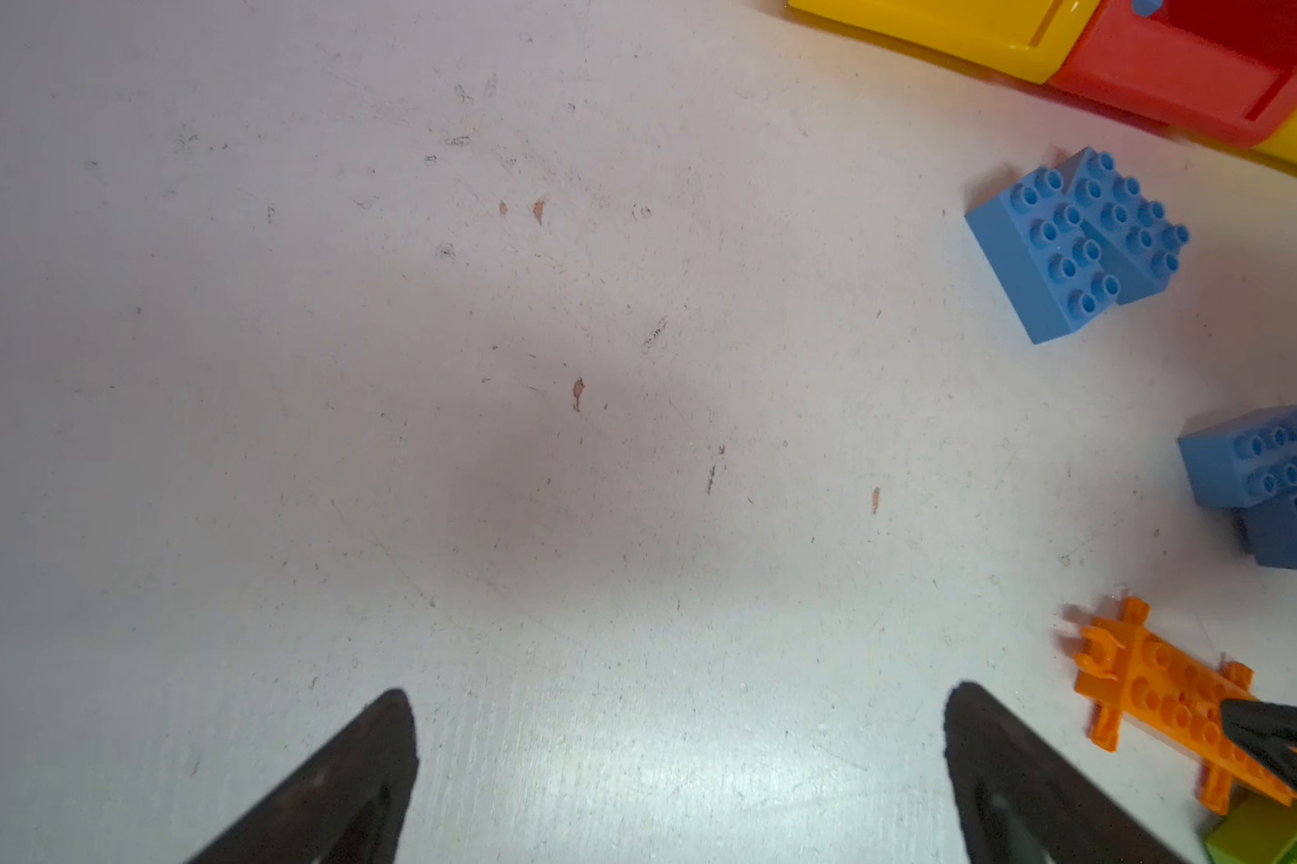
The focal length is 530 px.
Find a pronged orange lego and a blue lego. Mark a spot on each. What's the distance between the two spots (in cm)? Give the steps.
Pronged orange lego: pixel (1142, 678), depth ≈ 21.5 cm
Blue lego: pixel (1026, 225), depth ≈ 22.2 cm
Gap across the image ≈ 18.0 cm
Depth gap = 22.2 - 21.5 = 0.7 cm
Distance = √(gap across the image² + depth gap²) = √(18.0² + 0.7²) = 18.0 cm
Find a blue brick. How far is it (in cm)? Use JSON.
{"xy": [1258, 455], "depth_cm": 23.5}
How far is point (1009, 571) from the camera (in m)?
0.221
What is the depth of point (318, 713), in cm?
15.7
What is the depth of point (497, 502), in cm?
17.6
